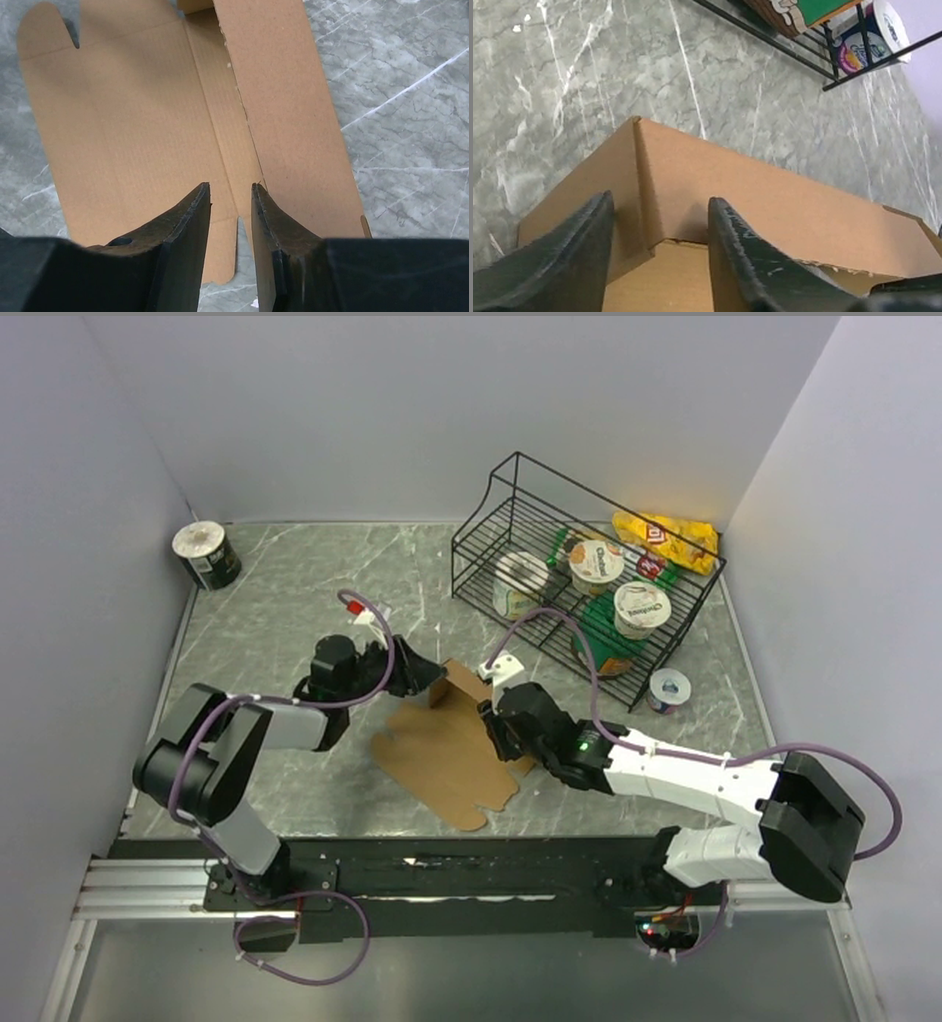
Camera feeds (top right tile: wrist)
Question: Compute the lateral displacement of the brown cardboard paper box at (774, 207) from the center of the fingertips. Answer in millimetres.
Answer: 44 millimetres right

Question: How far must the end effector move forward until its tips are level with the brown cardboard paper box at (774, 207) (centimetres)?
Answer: ~2.1 centimetres

